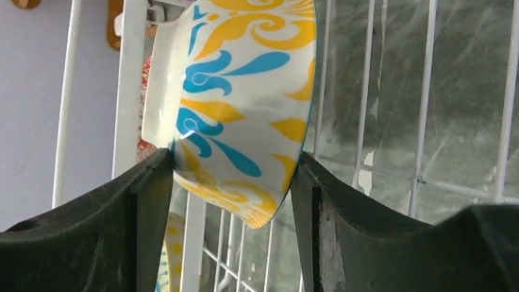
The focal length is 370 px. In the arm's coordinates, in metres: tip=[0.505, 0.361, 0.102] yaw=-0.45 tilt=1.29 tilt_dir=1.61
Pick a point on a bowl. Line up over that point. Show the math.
Bowl: pixel (230, 92)
Going straight down, the gripper lands at: (384, 157)
Offset right in the picture ≈ 0.023 m, after correcting for the viewing angle (in raw pixels, the point is left of the landing spot)
Offset up in the picture ≈ 0.020 m
Picture right, in the arm's axes = (cos(yaw), sin(yaw)) = (cos(-0.45), sin(-0.45)) = (0.900, -0.435)
Picture up, in the arm's axes = (-sin(yaw), cos(yaw)) = (0.435, 0.900)
Move = offset right · picture right + offset up · picture up = 0.023 · (0.900, -0.435) + 0.020 · (0.435, 0.900) = (0.029, 0.008) m
New position = tip + move = (0.505, 0.361) + (0.029, 0.008) = (0.534, 0.369) m
Length of the move = √(0.029² + 0.008²) = 0.030 m
Already lined up (within 0.02 m)? 0.030 ≥ 0.02, so no
